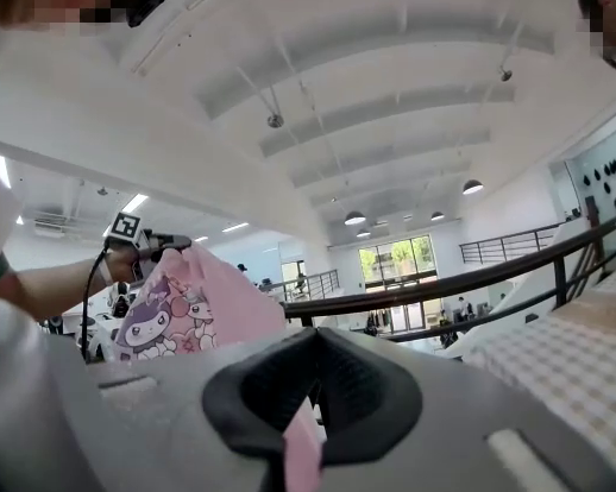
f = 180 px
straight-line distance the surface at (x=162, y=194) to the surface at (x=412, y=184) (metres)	6.55
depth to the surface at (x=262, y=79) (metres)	1.87
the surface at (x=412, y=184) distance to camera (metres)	5.37
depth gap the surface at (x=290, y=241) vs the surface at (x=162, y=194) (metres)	4.55
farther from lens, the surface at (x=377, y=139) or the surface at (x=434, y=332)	surface at (x=377, y=139)
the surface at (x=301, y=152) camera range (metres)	3.85
